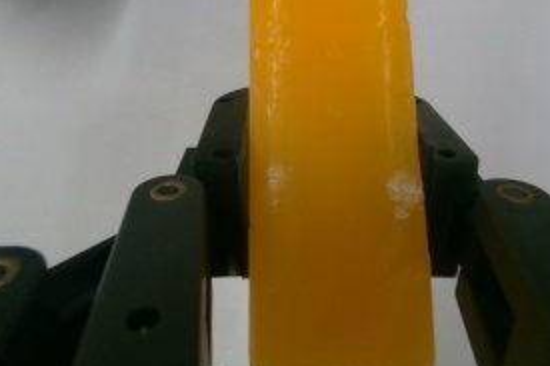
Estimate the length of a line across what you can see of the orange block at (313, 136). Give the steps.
Physical size ≈ 3.3 cm
Opposite edges: (249, 136), (417, 136)
Apparent size = 417 − 249 = 168 px
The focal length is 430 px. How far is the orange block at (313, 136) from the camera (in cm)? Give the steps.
Depth = focal length × physical size / apparent size = 430 × 3.3 / 168 = 8.4 cm
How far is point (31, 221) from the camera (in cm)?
18.4
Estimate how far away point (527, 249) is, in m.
0.063
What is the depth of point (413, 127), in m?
0.087
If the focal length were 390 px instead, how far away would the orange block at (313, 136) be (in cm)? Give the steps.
Depth = focal length × physical size / apparent size = 390 × 3.3 / 168 = 7.7 cm
